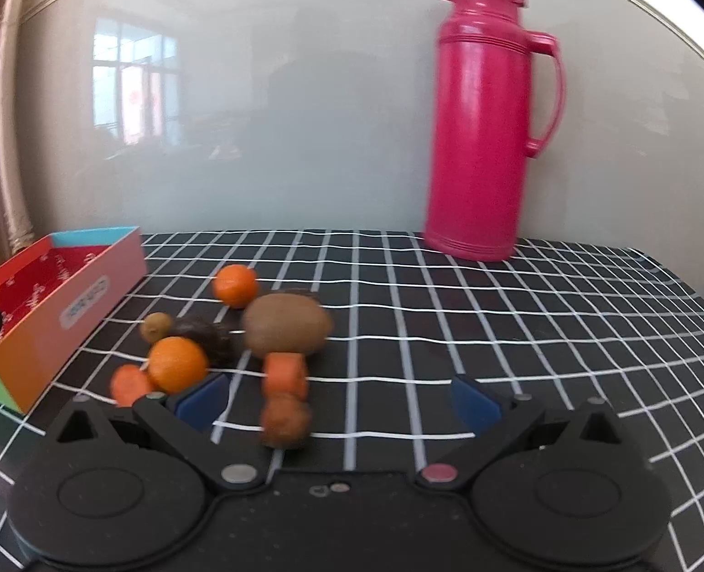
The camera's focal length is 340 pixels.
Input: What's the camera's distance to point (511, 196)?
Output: Roughly 15.0 inches.
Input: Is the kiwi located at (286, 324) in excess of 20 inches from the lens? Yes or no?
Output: No
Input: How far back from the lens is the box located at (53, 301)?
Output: I'd say 7.4 inches.
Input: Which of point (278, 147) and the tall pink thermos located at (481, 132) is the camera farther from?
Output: Looks like point (278, 147).
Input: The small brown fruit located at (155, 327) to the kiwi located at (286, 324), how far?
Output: My estimate is 4.3 inches.
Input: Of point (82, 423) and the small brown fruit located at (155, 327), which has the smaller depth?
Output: Point (82, 423) is closer to the camera.
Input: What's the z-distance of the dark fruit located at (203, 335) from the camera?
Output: Maybe 8.2 inches.
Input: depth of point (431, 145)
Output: Looks like 18.3 inches.
